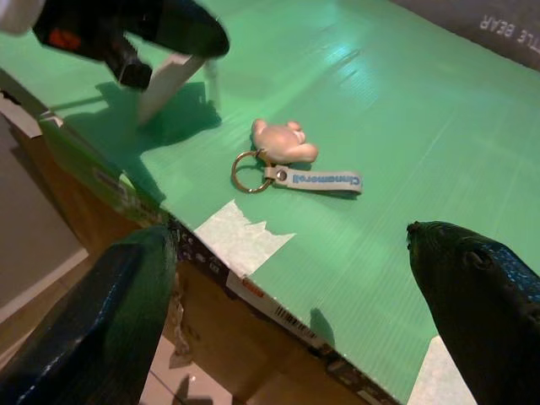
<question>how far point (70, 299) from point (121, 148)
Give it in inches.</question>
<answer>8.3 inches</answer>
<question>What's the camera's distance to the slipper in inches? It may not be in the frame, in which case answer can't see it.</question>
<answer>can't see it</answer>
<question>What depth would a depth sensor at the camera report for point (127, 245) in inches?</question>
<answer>3.0 inches</answer>
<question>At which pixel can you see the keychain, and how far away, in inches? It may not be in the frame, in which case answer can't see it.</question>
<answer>(283, 152), 9.8 inches</answer>
